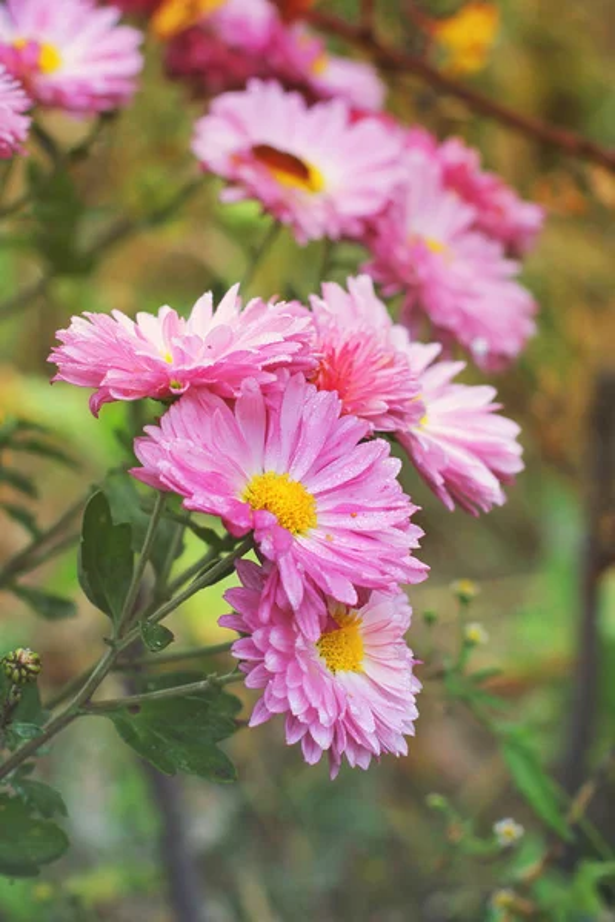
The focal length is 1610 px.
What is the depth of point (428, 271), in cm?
43.3
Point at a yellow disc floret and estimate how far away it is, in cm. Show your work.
Position in the image: (283, 500)
Edges: (251, 480), (315, 523)
Span in the image = √((315 − 251)² + (523 − 480)²) = 77 px
Real span ≈ 1.5 cm
Distance = focal length × real span / span in the image = 1610 × 1.5 / 77 = 31.4 cm
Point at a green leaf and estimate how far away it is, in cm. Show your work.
Position in the image: (105, 557)
Edges: (99, 490), (114, 620)
Span in the image = √((114 − 99)² + (620 − 490)²) = 131 px
Real span ≈ 2.7 cm
Distance = focal length × real span / span in the image = 1610 × 2.7 / 131 = 33.2 cm
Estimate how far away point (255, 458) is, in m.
0.316
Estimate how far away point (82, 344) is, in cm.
30.9
